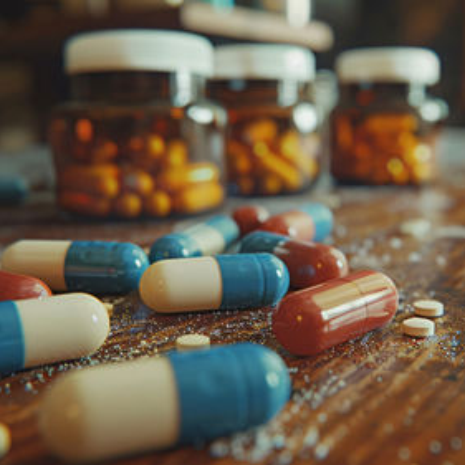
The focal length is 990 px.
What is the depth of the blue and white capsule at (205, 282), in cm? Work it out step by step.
Endpoints: (138, 287), (289, 278)
Actual size ≈ 2.2 cm
Size in pixels = sqrt((289 - 138)^2 + (287 - 278)^2) = 151 px
Depth = focal length * actual size / size in pixels = 990 * 2.2 / 151 = 14.4 cm
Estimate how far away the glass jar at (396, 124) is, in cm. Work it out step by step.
Endpoints: (388, 46), (388, 185)
Actual size ≈ 3.7 cm
Size in pixels = 185 - 46 = 139 px
Depth = focal length * actual size / size in pixels = 990 * 3.7 / 139 = 26.4 cm
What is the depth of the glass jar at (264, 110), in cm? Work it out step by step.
Endpoints: (264, 43), (264, 196)
Actual size ≈ 3.6 cm
Size in pixels = 196 - 43 = 153 px
Depth = focal length * actual size / size in pixels = 990 * 3.6 / 153 = 23.3 cm
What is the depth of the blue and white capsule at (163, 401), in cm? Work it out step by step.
Endpoints: (39, 423), (290, 377)
Actual size ≈ 2.8 cm
Size in pixels = sqrt((290 - 39)^2 + (423 - 377)^2) = 255 px
Depth = focal length * actual size / size in pixels = 990 * 2.8 / 255 = 10.9 cm
